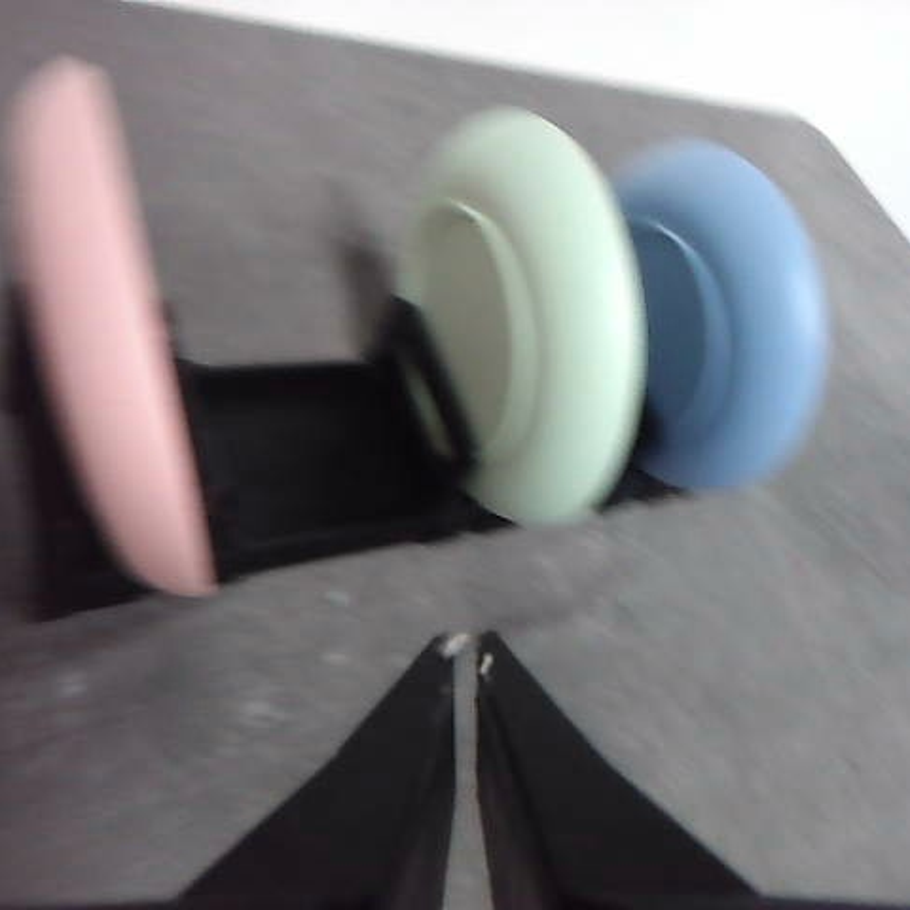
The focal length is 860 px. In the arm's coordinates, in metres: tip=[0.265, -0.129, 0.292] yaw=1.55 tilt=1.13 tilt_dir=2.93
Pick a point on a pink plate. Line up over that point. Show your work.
Pink plate: pixel (99, 332)
Where the gripper would land: below the image
Error right in the image: about -0.078 m
Error up in the image: about 0.125 m
Image right, in the arm's axes = (cos(yaw), sin(yaw)) = (cos(1.55), sin(1.55)) = (0.021, 1.000)
Image up, in the arm's axes = (-sin(yaw), cos(yaw)) = (-1.000, 0.021)
Move = error right * image right + error up * image up = -0.078 * (0.021, 1.000) + 0.125 * (-1.000, 0.021) = (-0.127, -0.075) m
Goal = tip + move = (0.265, -0.129) + (-0.127, -0.075) = (0.138, -0.204) m
Distance to move = sqrt((-0.127)^2 + (-0.075)^2) = 0.147 m
Already lined up (within 0.02 m)? 0.147 >= 0.02, so no
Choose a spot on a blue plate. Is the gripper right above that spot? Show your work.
Blue plate: pixel (736, 298)
Where the gripper would land: below the image
Error right in the image: about 0.169 m
Error up in the image: about 0.264 m
Image right, in the arm's axes = (cos(yaw), sin(yaw)) = (cos(1.55), sin(1.55)) = (0.021, 1.000)
Image up, in the arm's axes = (-sin(yaw), cos(yaw)) = (-1.000, 0.021)
Move = error right * image right + error up * image up = 0.169 * (0.021, 1.000) + 0.264 * (-1.000, 0.021) = (-0.260, 0.175) m
Goal = tip + move = (0.265, -0.129) + (-0.260, 0.175) = (0.005, 0.046) m
Distance to move = sqrt((-0.260)^2 + 0.175^2) = 0.313 m
Lined up (within 0.02 m)? 0.313 >= 0.02, so no
